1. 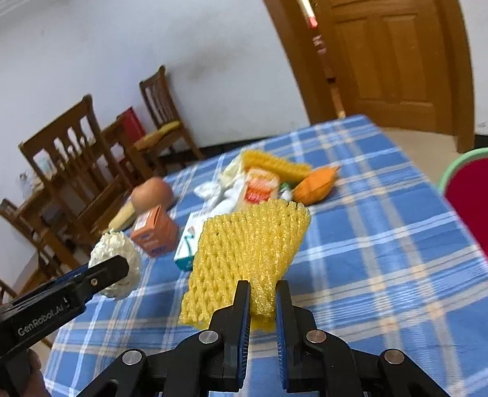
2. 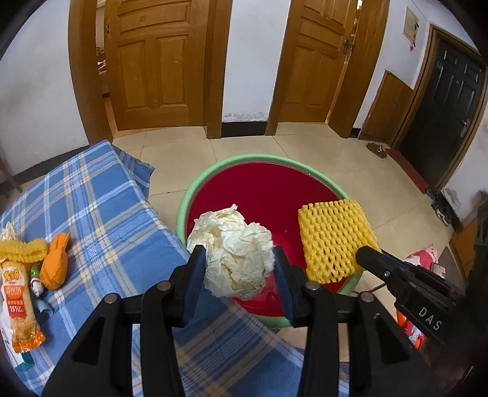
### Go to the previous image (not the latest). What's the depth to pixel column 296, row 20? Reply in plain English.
That's 112.9 cm.

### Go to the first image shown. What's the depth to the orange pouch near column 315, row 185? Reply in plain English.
The depth is 27.0 cm.

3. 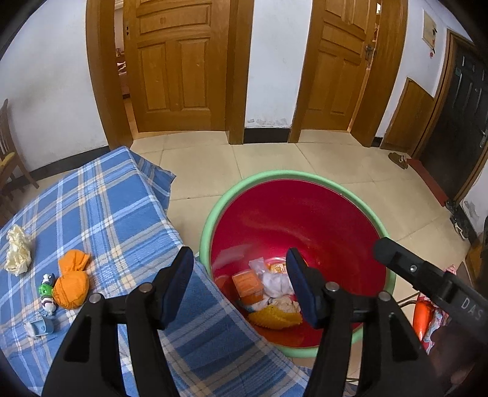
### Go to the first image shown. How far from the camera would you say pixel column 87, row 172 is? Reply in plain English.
The depth is 100.4 cm.

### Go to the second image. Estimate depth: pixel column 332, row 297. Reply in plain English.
Maybe 6.5 cm.

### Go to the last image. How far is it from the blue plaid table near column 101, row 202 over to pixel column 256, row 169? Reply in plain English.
100.3 cm

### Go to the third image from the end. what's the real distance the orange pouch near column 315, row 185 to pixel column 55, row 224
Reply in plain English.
Around 201.8 cm, point to point.

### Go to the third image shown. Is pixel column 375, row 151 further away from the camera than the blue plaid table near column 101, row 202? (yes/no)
Yes

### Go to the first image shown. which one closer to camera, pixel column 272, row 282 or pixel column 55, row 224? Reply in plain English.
Pixel column 272, row 282 sits closer.

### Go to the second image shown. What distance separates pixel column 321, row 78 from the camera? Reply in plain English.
Somewhere near 137.2 cm.

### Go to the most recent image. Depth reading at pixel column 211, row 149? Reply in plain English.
Pixel column 211, row 149 sits about 125.5 cm away.

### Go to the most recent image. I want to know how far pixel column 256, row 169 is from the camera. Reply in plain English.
114.2 cm or so.

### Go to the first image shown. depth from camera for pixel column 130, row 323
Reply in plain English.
Its depth is about 24.6 cm.

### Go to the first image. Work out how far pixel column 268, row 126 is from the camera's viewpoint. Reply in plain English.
Looks like 166.7 cm.

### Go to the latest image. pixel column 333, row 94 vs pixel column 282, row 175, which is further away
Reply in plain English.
Pixel column 333, row 94 is the farther one.

